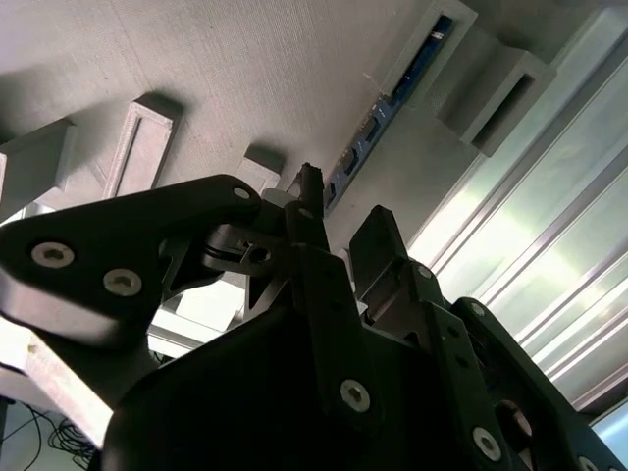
camera to the spot at pixel (179, 81) distance pls 155 mm
The spot at pixel (231, 296) or the spot at pixel (335, 193), farther from camera? the spot at pixel (231, 296)
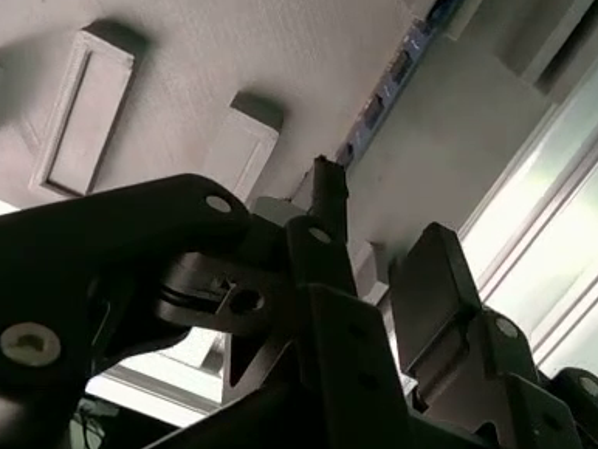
camera to the spot at pixel (377, 381) distance pls 83 mm
The spot at pixel (374, 5) or the spot at pixel (3, 302), farther from camera? the spot at pixel (374, 5)
